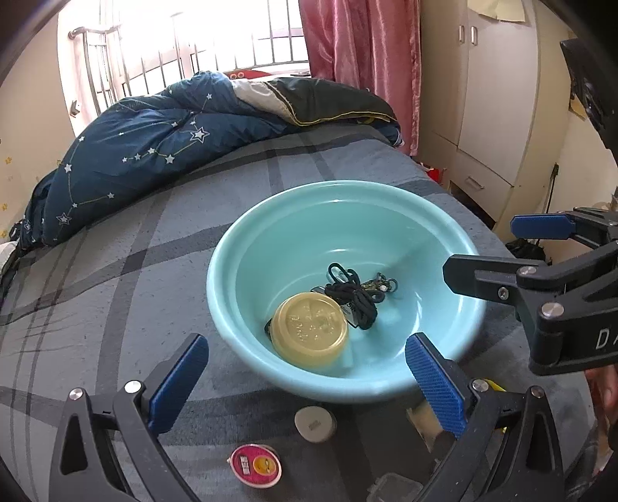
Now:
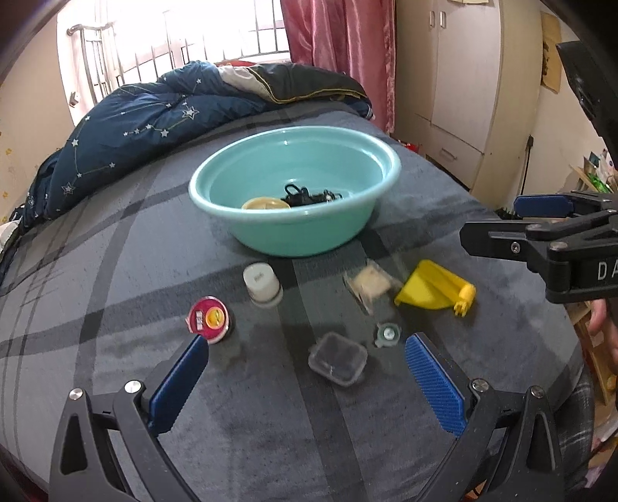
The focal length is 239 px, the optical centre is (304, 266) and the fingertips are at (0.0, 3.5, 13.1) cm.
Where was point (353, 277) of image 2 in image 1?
[417, 413]
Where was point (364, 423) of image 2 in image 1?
out of view
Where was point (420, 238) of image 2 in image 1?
[479, 342]
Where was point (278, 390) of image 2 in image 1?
out of view
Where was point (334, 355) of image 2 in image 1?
[393, 493]
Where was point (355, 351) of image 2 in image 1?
[412, 488]
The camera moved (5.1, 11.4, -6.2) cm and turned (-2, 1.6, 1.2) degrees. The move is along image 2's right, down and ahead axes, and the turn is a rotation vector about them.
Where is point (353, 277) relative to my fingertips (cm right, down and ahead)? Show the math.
Same point in image 1: (417, 413)
Lens distortion: too large to triangulate
Depth ≈ 25.7 cm
Right of the camera = (x − centre x) × depth / focal length = (353 − 304) × 25.7 / 239 = 5.3 cm
Down from the camera = (y − centre y) × depth / focal length = (277 − 266) × 25.7 / 239 = 1.2 cm
Offset = (right, down, depth) − fingertips = (5.3, 1.2, 25.7) − (0.0, 3.5, 13.1) = (5.3, -2.3, 12.6) cm
Would closing now pinch that exact spot? no
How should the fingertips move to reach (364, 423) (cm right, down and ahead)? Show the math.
Same point in image 1: out of view, so can't triangulate
Depth ≈ 15.8 cm
Right of the camera ≈ 4.8 cm
Down from the camera ≈ 12.6 cm
Offset = (right, down, depth) − fingertips = (4.8, 12.6, 15.8) − (0.0, 3.5, 13.1) = (4.8, 9.1, 2.7) cm
Would closing now pinch that exact spot? no
